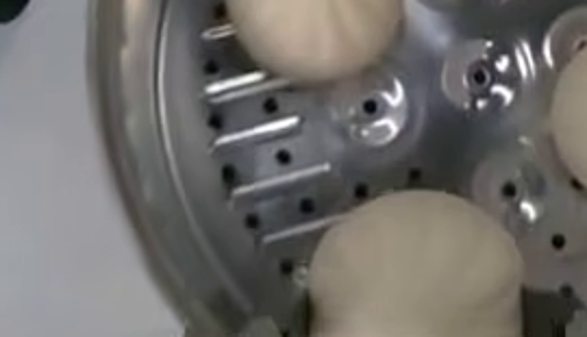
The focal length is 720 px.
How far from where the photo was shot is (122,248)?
18.32 inches

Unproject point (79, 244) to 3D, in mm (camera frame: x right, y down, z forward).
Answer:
(-129, 46, 468)

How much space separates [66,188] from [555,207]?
30.8cm

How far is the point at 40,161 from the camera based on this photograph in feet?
1.548

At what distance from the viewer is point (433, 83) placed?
28.1 cm

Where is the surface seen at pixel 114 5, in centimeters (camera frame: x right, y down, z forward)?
(-6.8, -6.3, 28.9)

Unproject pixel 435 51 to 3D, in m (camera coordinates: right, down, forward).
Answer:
(0.057, -0.047, 0.281)

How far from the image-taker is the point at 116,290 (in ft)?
1.524

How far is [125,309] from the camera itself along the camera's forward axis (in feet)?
1.521

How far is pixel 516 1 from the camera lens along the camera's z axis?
11.00 inches

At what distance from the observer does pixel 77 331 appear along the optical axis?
0.465m

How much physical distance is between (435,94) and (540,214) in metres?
0.065

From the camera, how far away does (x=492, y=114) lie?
28.1cm

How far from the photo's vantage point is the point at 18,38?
0.476 meters

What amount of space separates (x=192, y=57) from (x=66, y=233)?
0.717 ft
